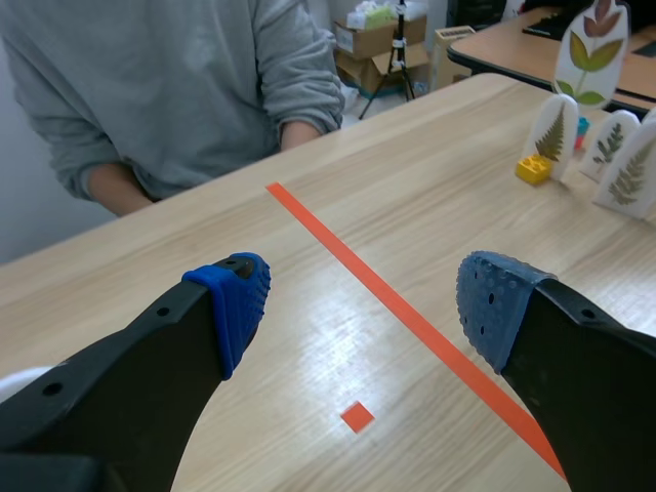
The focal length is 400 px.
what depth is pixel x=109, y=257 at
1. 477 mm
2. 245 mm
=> 1
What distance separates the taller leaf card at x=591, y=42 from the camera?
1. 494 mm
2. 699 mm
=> 1
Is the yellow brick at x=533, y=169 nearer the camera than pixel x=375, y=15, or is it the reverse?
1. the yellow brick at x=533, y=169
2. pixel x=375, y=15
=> 1
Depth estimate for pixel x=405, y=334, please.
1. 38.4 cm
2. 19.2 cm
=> 1
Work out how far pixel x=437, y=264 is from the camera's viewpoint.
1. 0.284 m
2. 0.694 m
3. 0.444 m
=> 3
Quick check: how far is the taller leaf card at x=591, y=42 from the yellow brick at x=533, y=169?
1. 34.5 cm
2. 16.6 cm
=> 2
